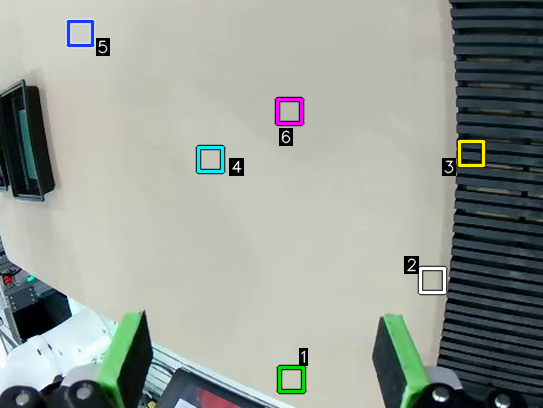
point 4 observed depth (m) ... 0.392
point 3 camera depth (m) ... 0.235
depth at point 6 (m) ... 0.329
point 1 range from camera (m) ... 0.412
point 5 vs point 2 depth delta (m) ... 0.169
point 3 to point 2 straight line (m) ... 0.106
